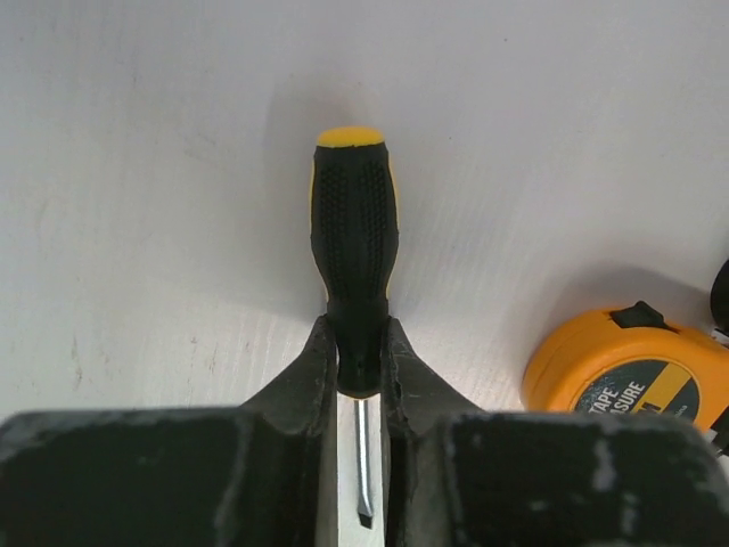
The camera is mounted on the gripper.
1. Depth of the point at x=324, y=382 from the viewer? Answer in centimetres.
Somewhere near 9.2 centimetres.
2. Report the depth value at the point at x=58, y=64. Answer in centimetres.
About 12.2 centimetres.
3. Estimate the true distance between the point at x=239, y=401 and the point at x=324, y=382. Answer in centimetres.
About 8.5 centimetres.
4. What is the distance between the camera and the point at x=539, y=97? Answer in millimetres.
Close to 126 millimetres.
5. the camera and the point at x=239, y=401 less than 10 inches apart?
yes
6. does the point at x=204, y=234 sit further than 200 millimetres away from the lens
no
